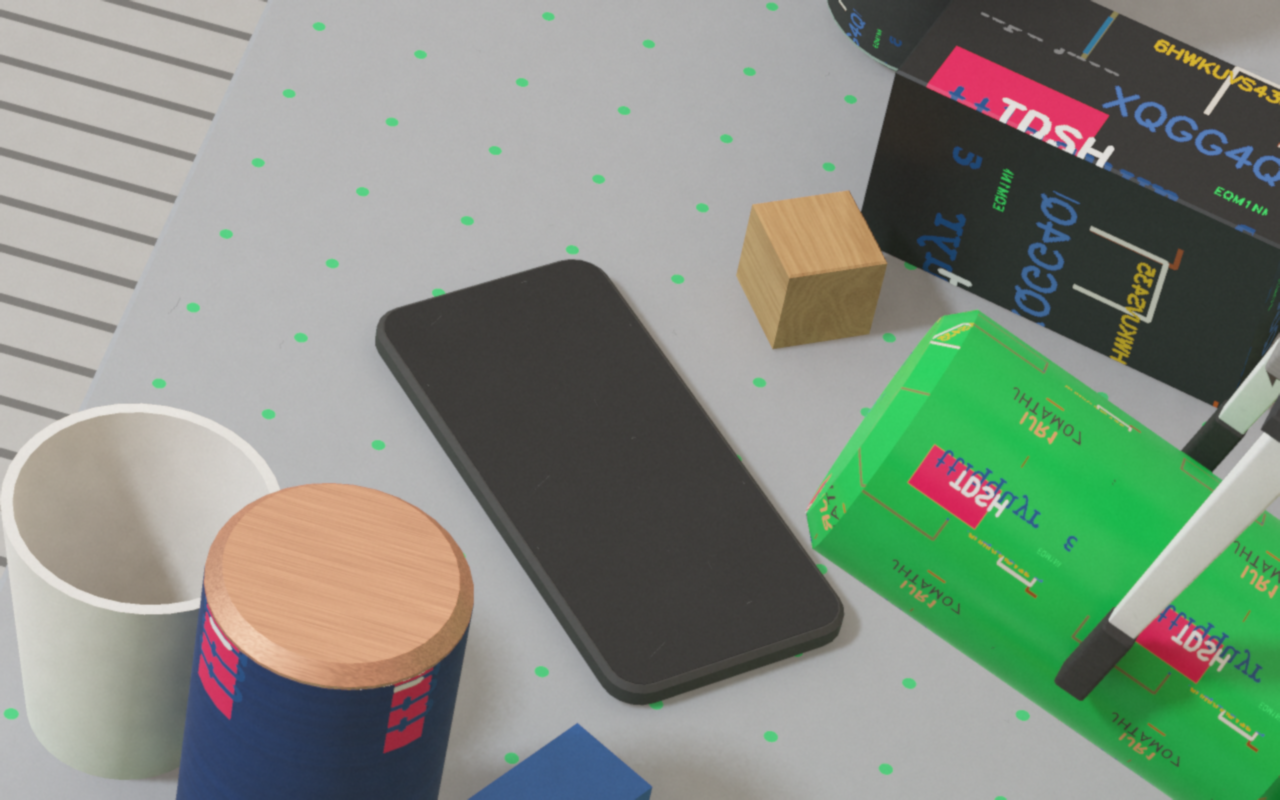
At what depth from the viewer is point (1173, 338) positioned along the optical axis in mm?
1439

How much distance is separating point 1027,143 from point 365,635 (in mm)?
327

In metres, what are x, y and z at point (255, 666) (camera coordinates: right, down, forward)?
(-0.092, 0.064, 1.175)

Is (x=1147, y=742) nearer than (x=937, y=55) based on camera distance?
Yes

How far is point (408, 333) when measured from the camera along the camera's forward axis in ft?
4.626

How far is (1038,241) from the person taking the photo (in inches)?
56.72

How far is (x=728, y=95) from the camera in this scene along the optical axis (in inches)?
59.54

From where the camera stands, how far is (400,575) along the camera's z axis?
1193 millimetres

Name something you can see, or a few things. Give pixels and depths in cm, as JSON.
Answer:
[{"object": "phone", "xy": [608, 481], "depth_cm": 138.1}]

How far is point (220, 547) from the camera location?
119.2 cm

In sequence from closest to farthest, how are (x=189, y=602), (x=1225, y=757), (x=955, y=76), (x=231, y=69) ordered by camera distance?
(x=1225, y=757) < (x=189, y=602) < (x=955, y=76) < (x=231, y=69)

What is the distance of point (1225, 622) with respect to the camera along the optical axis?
1.142 meters

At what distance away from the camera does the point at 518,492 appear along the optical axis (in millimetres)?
1373

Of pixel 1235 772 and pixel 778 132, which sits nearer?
pixel 1235 772

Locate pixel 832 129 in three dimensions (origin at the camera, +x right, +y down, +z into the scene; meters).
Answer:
(0.059, -0.083, 1.509)

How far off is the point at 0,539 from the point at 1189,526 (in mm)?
1531

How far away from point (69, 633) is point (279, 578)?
82 mm

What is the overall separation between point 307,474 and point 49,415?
126.2 cm
